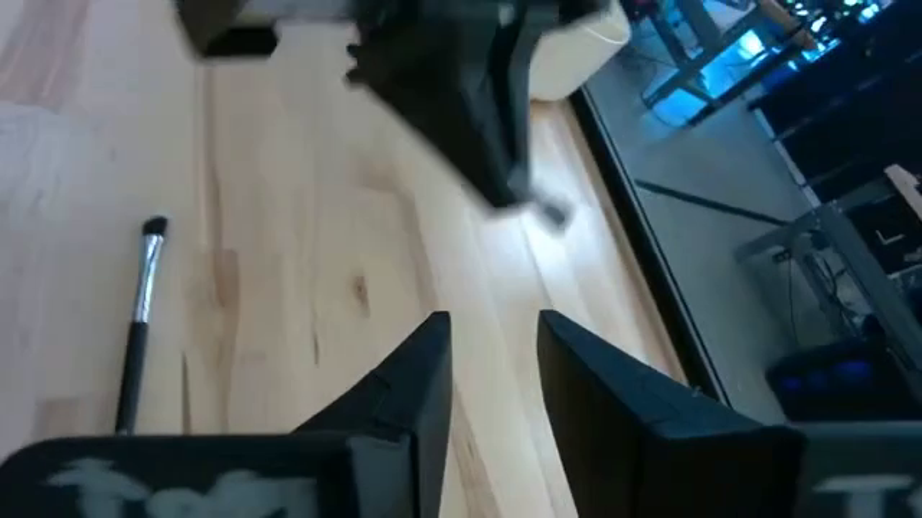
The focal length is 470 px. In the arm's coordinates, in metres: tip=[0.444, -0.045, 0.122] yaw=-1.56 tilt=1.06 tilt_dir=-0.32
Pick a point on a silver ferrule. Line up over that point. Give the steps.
Silver ferrule: at (151, 239)
Where the gripper would land: (326, 448)
Error right in the picture: about -0.092 m
Error up in the picture: about 0.073 m
Picture right, in the arm's axes = (cos(yaw), sin(yaw)) = (cos(-1.56), sin(-1.56)) = (0.011, -1.000)
Picture up, in the arm's axes = (-sin(yaw), cos(yaw)) = (1.000, 0.011)
Move = error right * picture right + error up * picture up = -0.092 * (0.011, -1.000) + 0.073 * (1.000, 0.011) = (0.072, 0.093) m
Target = tip + move = (0.444, -0.045) + (0.072, 0.093) = (0.516, 0.048) m
Length of the move = sqrt(0.072^2 + 0.093^2) = 0.118 m
Lined up already (within 0.02 m)? 0.118 >= 0.02, so no
